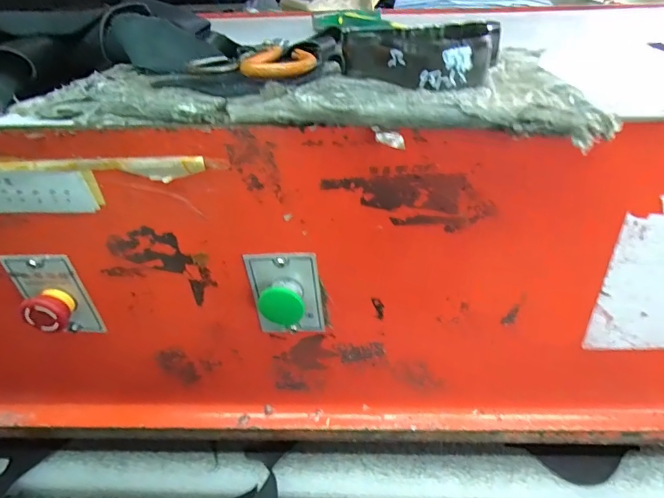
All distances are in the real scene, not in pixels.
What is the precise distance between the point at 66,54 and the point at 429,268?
0.407m

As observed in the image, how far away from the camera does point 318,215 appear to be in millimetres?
347

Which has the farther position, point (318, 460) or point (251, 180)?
point (318, 460)

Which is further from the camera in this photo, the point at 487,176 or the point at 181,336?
the point at 181,336

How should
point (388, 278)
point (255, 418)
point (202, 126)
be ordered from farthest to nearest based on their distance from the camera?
point (255, 418), point (388, 278), point (202, 126)

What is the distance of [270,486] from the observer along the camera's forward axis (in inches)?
19.01

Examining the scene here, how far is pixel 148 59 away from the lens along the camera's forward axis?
0.382 meters

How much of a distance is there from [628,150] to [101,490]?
0.618 m

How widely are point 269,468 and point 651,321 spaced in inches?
16.59

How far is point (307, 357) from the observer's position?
443 millimetres

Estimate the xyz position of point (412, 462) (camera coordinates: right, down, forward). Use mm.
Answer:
(91, 241, 488)

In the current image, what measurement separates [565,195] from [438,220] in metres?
0.097

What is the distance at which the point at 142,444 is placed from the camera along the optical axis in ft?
1.706

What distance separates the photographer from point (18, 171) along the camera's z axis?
0.345 m

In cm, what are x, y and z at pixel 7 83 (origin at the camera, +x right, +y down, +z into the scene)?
(-27.5, -14.1, 40.4)

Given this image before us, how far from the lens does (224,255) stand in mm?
378

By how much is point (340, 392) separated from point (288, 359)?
0.247ft

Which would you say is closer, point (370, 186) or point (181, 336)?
point (370, 186)

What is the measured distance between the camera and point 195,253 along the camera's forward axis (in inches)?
15.04

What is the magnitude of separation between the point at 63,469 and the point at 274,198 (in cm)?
43.1

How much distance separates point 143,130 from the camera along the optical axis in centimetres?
32.0

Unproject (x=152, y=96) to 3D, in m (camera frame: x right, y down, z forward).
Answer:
(-0.127, -0.109, 0.329)

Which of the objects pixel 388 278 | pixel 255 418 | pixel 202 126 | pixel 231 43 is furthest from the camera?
pixel 255 418
